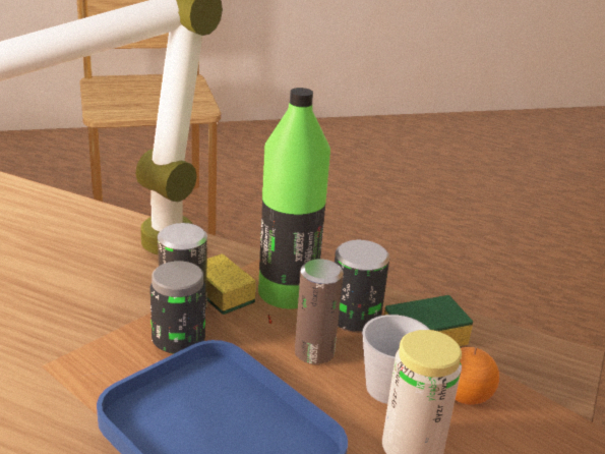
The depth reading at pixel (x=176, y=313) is 98.3 centimeters.
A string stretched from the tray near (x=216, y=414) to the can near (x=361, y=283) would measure 26.0 centimeters.
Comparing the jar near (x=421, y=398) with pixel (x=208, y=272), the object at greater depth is pixel (x=208, y=272).
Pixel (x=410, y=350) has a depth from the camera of 82.4 centimeters.
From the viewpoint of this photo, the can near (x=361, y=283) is 104.4 centimeters away.
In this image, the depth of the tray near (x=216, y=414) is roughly 92.7 centimeters.
